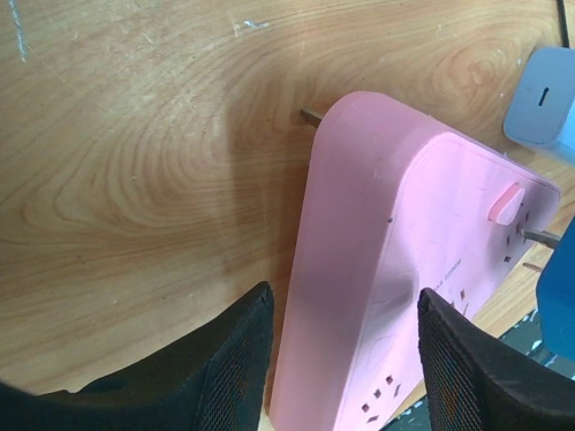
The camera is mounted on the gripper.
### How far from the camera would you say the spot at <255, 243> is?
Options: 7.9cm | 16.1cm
16.1cm

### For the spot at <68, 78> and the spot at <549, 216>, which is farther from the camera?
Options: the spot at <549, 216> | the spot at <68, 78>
the spot at <549, 216>

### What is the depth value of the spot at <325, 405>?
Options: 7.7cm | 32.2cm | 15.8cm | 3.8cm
15.8cm

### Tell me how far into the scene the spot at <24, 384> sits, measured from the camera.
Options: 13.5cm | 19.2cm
13.5cm

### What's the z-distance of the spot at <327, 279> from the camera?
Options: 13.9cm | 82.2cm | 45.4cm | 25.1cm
13.9cm

